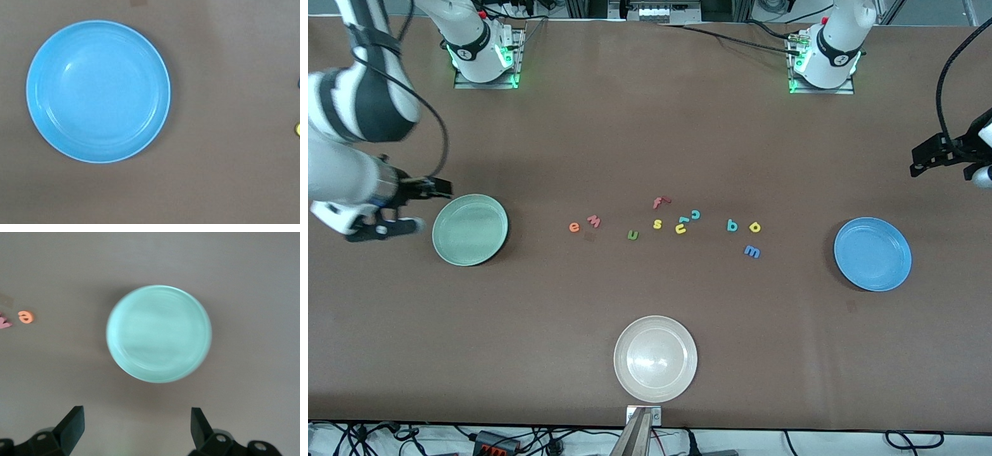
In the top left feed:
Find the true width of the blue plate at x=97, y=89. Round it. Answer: 20 centimeters
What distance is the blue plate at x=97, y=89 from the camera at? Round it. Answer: 54 centimeters
